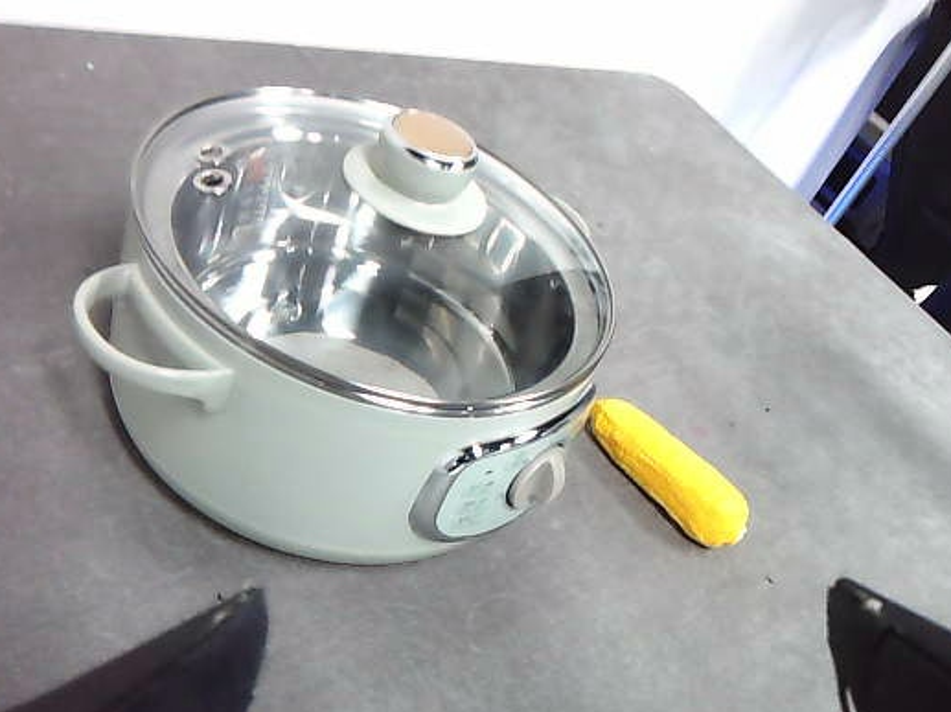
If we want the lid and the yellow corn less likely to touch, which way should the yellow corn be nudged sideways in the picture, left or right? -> right
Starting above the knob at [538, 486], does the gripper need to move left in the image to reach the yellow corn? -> no
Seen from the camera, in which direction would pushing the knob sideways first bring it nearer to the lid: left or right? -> left
